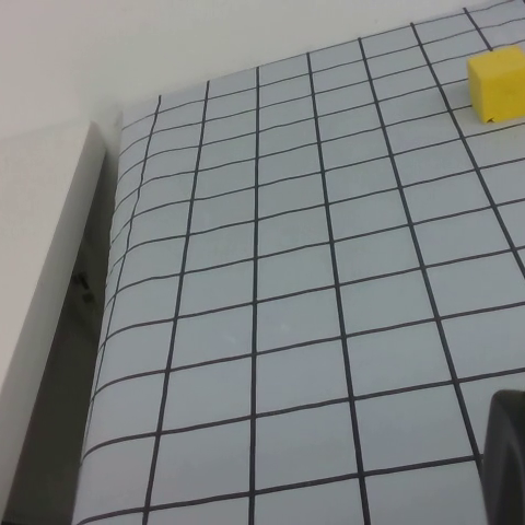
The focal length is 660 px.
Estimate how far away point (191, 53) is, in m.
0.631
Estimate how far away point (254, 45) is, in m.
0.629
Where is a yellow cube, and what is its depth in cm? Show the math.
Location: (502, 83)
Opposite edges: (498, 48), (507, 119)
Size in pixels = sqrt((507 - 498)^2 + (119 - 48)^2) = 72 px
Actual size: about 5.0 cm
Depth = focal length * actual size / size in pixels = 660 * 5.0 / 72 = 45.8 cm
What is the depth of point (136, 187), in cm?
52.8
